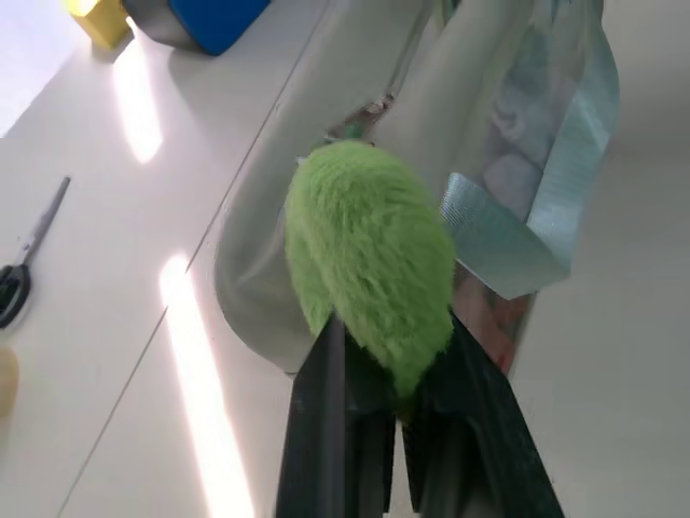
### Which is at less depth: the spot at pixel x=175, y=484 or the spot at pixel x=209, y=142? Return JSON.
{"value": "spot at pixel x=175, y=484"}

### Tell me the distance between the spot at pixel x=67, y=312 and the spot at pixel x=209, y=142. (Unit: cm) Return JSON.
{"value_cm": 18.9}

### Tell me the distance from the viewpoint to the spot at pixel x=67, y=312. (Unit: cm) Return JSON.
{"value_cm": 35.1}

